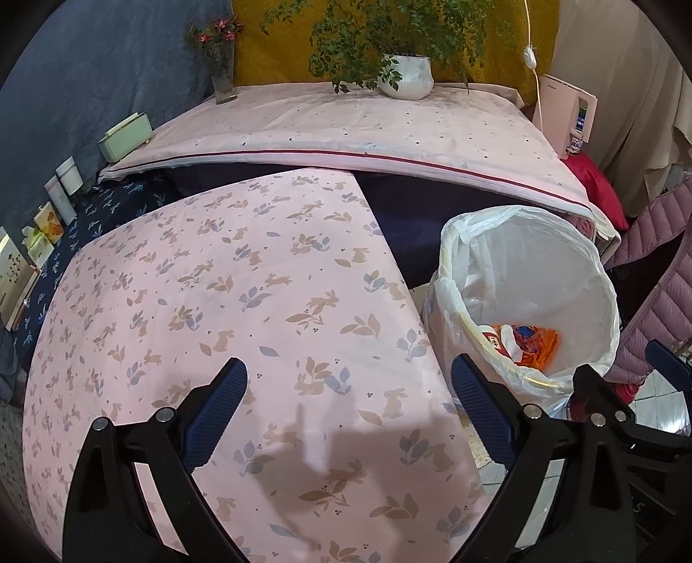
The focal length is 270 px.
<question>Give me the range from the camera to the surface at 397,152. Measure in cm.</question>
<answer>37.2 cm</answer>
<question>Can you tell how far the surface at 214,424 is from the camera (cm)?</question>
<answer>7.5 cm</answer>
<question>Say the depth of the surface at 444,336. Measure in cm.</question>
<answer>22.8 cm</answer>
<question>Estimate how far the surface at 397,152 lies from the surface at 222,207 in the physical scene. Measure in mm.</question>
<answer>282 mm</answer>
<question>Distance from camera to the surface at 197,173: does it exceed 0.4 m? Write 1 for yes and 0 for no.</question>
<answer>1</answer>
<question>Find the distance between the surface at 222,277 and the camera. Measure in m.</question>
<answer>0.280 m</answer>
